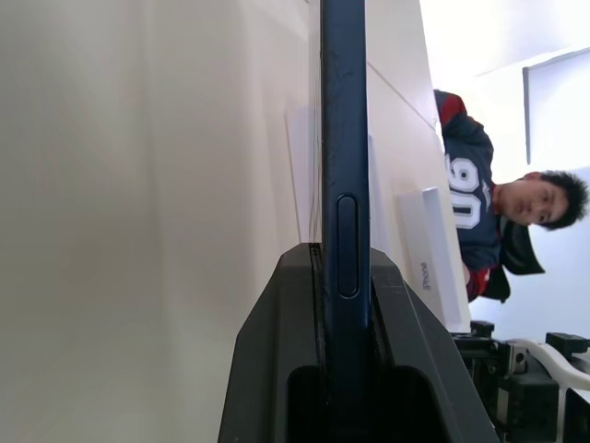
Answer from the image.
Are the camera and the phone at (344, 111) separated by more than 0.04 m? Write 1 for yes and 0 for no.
1
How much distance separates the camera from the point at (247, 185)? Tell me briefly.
About 0.185 m.
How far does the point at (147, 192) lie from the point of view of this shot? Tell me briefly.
The point at (147, 192) sits about 0.134 m away.
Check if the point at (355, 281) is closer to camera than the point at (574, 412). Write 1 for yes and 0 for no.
1
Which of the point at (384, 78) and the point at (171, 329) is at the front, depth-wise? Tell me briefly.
Should be the point at (171, 329).
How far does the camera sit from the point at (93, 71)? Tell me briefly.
Close to 0.125 m.
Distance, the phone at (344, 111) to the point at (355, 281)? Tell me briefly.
Somewhere around 0.031 m.
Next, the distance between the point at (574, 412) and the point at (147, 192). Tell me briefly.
Somewhere around 0.242 m.
